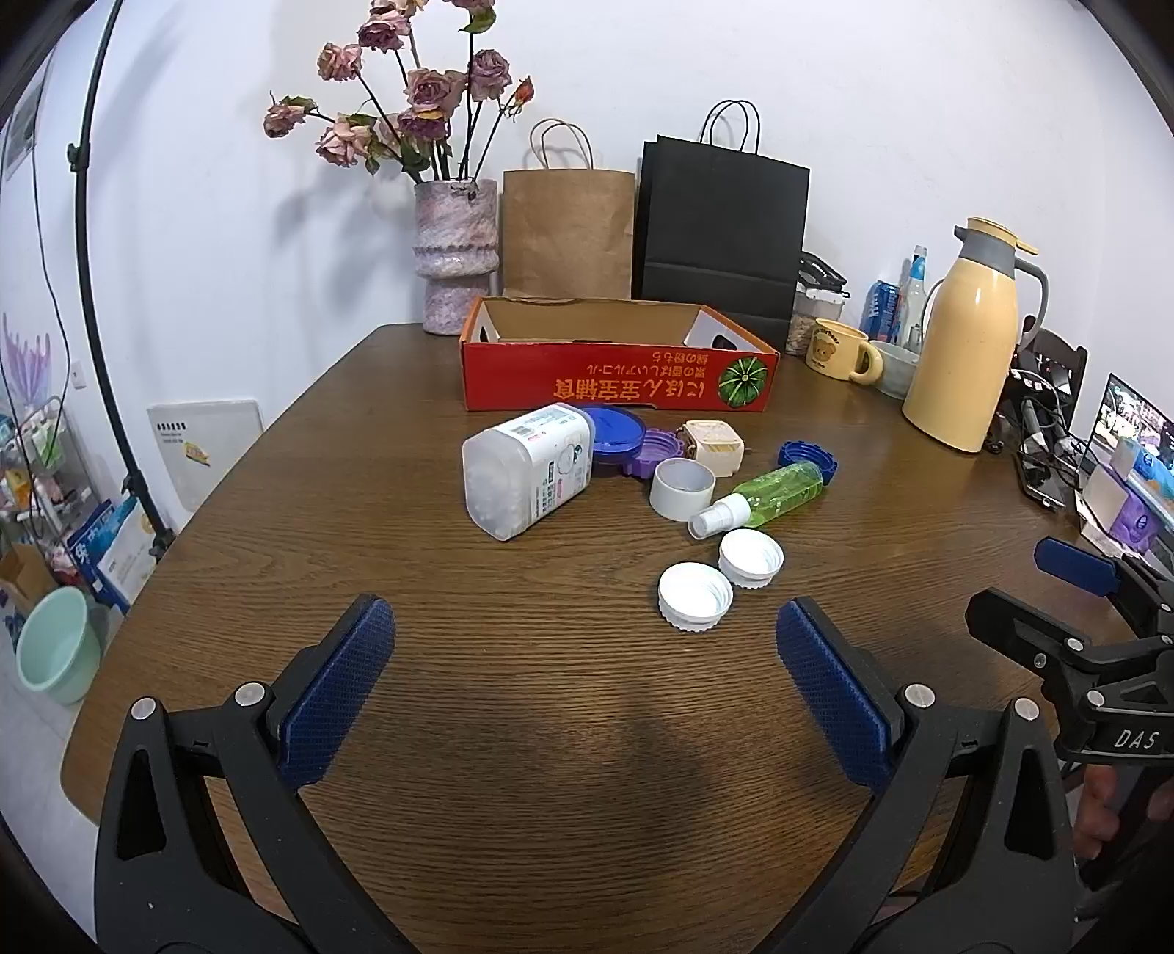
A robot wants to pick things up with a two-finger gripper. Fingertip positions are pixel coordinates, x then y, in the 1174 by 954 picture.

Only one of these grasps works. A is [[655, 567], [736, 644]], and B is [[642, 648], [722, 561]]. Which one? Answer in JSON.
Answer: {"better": "A", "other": "blocked"}

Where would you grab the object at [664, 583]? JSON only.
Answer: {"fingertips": [[639, 588], [743, 621]]}

